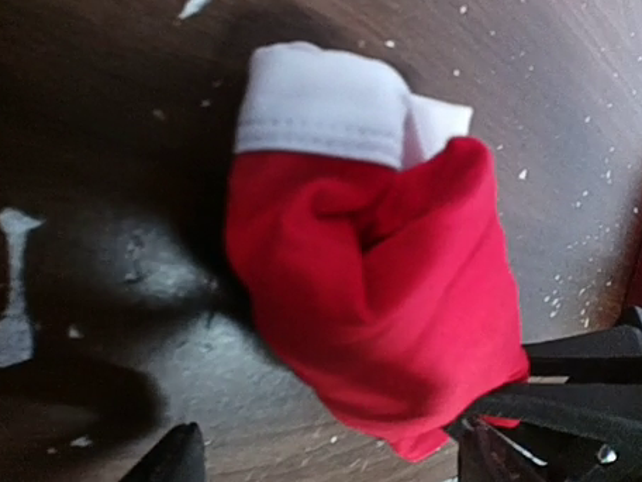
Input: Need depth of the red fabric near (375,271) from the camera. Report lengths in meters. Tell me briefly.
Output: I'd say 0.083 meters.
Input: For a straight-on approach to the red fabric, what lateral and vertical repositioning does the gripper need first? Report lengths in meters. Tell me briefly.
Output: Jog 0.007 meters right and 0.042 meters up.
